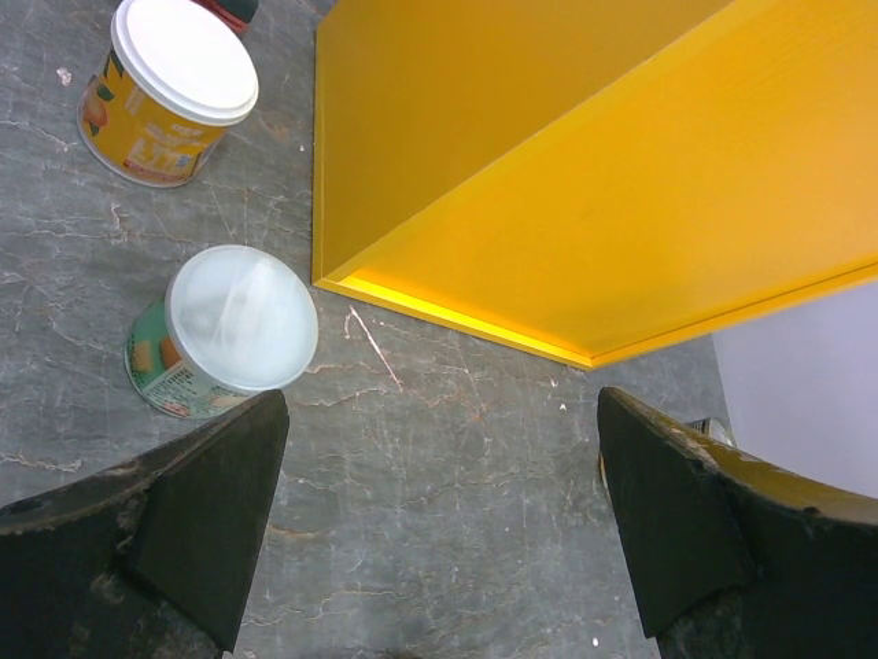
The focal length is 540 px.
From the lens, the translucent-lidded can at pixel (x=229, y=335) is about 22.3 centimeters away.
The side of the gripper that the translucent-lidded can at pixel (x=229, y=335) is on is the left.
